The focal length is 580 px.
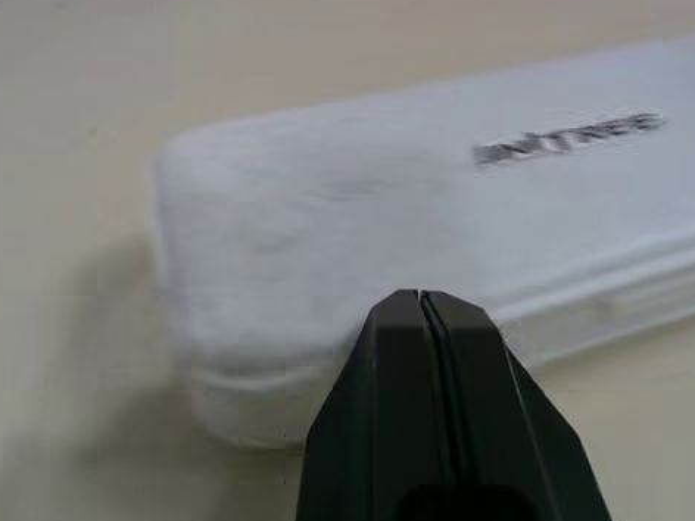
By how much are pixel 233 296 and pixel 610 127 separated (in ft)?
0.314

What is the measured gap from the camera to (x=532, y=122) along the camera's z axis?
13.6cm

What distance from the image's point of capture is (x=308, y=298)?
0.339ft

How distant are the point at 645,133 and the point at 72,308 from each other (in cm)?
14.7

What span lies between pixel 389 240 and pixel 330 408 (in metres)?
0.047

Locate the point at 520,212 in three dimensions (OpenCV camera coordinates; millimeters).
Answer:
(35, -10, 116)

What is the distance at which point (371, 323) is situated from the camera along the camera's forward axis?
78mm

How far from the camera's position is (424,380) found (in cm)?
6.7

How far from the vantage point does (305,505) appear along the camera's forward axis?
6.1cm

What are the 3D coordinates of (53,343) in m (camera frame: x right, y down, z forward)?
(-0.071, 0.020, 0.143)

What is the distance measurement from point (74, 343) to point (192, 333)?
0.192 ft

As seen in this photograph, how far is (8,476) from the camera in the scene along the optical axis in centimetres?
12.1

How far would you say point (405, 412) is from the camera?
6.3 centimetres

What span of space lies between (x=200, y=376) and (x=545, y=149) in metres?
0.088

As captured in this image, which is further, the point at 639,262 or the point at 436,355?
the point at 639,262

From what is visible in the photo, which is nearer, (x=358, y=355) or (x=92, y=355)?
(x=358, y=355)

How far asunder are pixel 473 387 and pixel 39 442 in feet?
0.338

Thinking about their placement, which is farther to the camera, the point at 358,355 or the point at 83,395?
the point at 83,395

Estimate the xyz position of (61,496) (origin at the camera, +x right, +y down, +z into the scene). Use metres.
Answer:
(-0.057, 0.047, 0.116)

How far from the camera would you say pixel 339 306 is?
102mm

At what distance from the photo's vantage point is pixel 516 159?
0.416 ft
